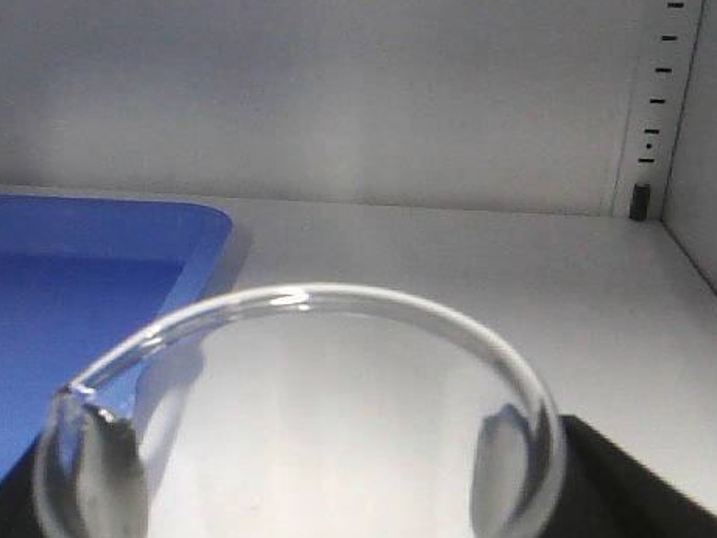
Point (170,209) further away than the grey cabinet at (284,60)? nope
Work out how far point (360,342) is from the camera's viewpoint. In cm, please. 11.3 cm
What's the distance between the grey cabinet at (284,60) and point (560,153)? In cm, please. 19.7 cm
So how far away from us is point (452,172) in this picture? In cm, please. 54.2 cm
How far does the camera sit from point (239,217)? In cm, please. 51.7 cm
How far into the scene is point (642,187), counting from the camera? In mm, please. 523 mm
